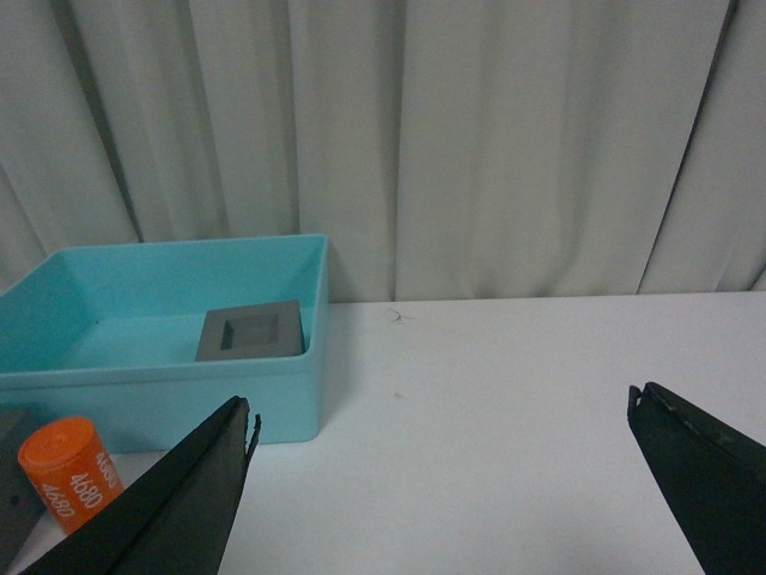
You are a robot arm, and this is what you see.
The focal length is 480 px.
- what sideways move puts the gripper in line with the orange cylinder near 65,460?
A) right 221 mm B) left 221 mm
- B
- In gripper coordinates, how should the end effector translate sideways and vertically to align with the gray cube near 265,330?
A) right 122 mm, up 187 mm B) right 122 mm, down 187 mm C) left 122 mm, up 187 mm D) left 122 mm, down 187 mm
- D
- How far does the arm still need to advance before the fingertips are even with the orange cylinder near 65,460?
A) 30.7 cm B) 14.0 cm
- B
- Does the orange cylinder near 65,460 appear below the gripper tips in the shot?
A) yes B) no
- A
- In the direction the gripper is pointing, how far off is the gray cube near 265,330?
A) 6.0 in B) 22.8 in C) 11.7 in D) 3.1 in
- C
